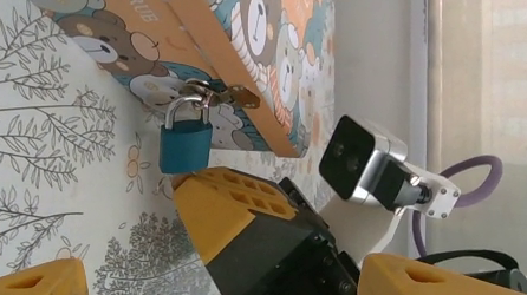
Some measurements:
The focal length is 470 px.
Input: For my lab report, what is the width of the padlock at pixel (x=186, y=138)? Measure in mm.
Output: 23 millimetres, roughly.
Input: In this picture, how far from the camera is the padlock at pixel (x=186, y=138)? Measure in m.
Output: Roughly 0.216 metres.
